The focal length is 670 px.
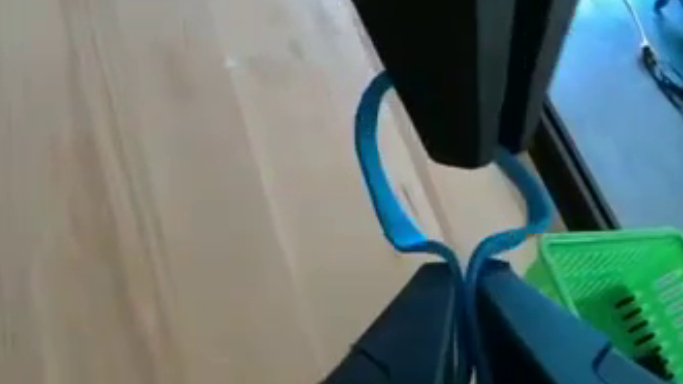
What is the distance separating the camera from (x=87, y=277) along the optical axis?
0.754 ft

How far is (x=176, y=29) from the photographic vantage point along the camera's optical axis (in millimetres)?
312

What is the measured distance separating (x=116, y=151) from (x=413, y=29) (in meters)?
0.185

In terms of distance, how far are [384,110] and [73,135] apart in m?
0.157

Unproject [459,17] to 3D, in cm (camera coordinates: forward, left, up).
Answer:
(9.7, -1.7, 2.6)

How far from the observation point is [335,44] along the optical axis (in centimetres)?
36.4

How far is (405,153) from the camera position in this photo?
343 mm

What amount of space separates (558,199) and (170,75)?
0.223 metres

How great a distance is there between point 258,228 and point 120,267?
0.057 meters

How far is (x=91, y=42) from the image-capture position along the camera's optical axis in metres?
0.284

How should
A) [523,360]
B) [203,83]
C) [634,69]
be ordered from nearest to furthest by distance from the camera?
[523,360]
[203,83]
[634,69]

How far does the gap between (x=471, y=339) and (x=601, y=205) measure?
1.001 feet

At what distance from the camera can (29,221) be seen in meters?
0.231

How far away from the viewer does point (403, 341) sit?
74 millimetres

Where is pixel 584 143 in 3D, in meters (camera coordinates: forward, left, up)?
(2.151, -0.810, 0.162)

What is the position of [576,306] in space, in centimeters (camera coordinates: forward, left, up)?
(33.3, -12.0, -5.8)

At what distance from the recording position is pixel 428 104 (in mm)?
110

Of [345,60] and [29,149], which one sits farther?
[345,60]

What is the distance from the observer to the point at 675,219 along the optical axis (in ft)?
7.130

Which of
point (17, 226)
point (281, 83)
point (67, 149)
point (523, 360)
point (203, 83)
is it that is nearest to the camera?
point (523, 360)

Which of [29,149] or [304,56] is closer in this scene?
[29,149]

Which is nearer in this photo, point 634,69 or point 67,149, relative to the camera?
point 67,149

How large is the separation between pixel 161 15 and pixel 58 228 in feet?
0.402
